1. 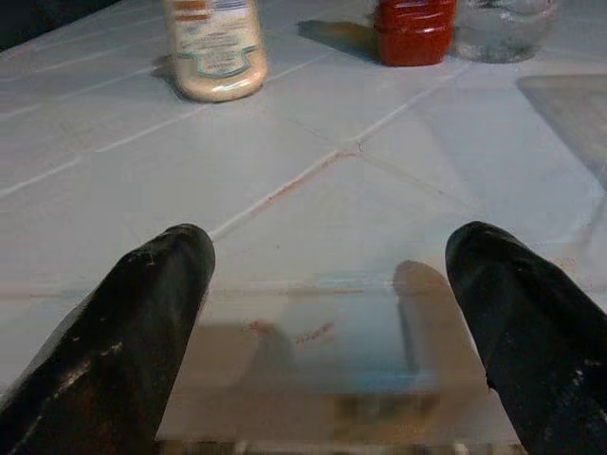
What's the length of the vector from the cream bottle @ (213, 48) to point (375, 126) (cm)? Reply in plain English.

~10.7 cm

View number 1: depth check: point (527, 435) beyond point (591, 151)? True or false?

False

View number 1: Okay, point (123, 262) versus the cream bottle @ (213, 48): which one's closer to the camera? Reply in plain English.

The closer one is point (123, 262).

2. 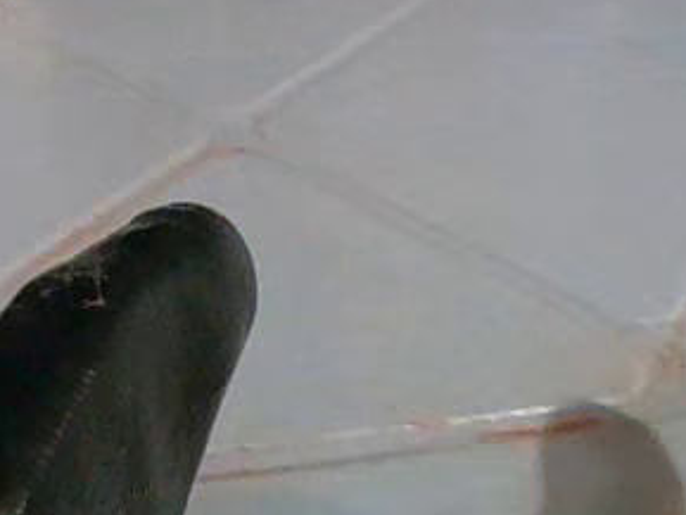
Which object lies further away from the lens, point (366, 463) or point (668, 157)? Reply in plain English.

Point (668, 157) is the farther one.

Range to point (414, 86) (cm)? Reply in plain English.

Point (414, 86) sits about 23.6 cm away.

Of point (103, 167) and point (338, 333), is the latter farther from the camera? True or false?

False

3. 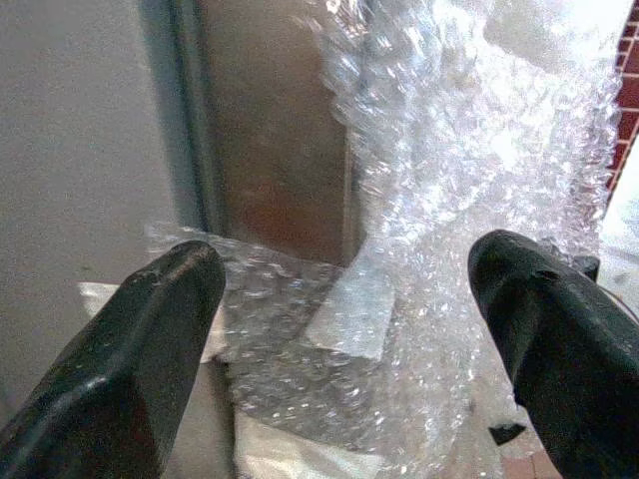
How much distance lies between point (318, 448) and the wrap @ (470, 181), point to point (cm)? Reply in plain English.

Just about 12.3 cm.

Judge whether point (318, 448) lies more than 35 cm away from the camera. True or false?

False

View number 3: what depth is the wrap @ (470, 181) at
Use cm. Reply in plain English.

The depth is 13.1 cm.

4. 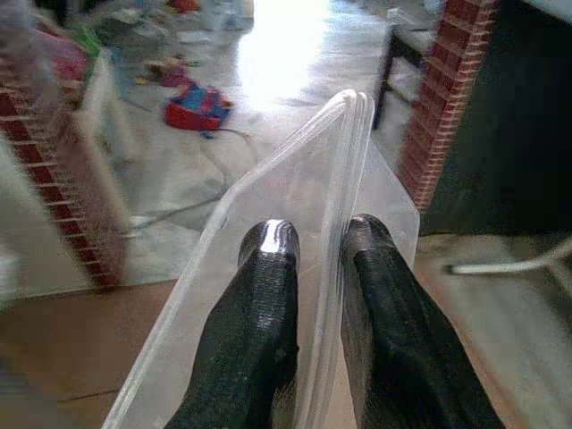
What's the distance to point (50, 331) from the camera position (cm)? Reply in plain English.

Looks like 84.6 cm.

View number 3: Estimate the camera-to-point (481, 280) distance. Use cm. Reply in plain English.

Approximately 9.5 cm.

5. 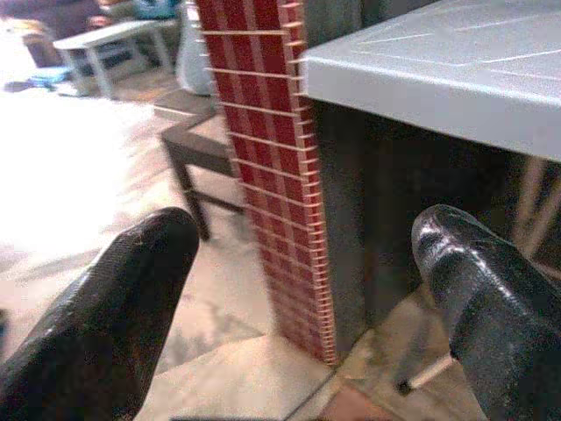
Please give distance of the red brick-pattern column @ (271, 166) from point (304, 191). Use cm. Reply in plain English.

I'd say 6.4 cm.

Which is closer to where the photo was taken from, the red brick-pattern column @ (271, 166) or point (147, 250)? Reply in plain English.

point (147, 250)

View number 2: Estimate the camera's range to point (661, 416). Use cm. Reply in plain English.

Point (661, 416) sits about 14.6 cm away.

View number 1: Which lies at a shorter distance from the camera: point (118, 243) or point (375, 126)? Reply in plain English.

Point (118, 243) is closer.

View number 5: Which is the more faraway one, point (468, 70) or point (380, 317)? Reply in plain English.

That would be point (380, 317).

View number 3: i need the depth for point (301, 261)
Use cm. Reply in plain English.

About 13.5 cm.

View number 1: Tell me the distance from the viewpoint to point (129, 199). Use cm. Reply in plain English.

The camera is 17.8 cm from point (129, 199).

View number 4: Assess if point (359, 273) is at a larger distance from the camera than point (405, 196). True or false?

False

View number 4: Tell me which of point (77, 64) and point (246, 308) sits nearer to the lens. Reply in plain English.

Point (246, 308), I think.

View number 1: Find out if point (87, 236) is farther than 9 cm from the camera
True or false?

True

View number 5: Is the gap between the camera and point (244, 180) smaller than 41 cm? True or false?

False

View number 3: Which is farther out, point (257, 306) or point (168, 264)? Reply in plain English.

That would be point (257, 306).

